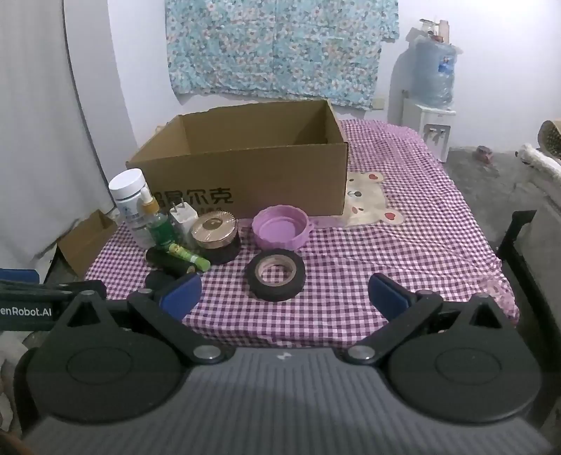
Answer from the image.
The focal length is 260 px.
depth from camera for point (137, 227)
32.9 cm
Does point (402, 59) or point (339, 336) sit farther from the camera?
point (402, 59)
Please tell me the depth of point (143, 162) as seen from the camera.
34.7 cm
